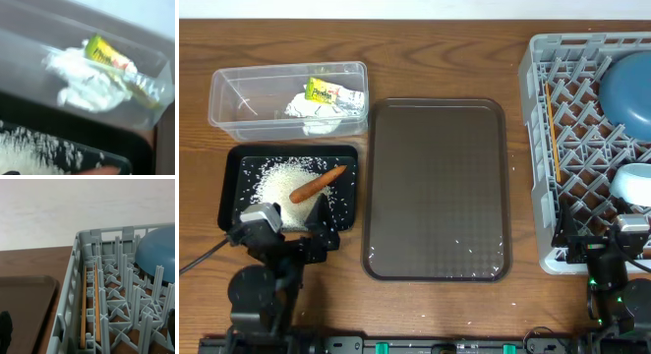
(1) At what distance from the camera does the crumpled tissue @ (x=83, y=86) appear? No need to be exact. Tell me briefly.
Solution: Somewhere near 0.34 meters.
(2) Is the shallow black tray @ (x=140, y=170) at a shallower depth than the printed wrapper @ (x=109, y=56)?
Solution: Yes
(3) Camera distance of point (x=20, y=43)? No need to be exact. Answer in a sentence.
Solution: It's 0.31 meters away.
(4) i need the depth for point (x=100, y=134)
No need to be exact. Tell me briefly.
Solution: 0.33 meters, roughly.
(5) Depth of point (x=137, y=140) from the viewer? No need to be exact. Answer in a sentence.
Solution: It's roughly 0.32 meters from the lens.
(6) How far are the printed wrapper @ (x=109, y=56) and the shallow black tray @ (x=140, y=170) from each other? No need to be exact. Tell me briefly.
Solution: Looks like 0.17 meters.
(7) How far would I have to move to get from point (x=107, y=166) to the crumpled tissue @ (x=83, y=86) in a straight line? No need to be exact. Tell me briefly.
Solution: Close to 0.10 meters.
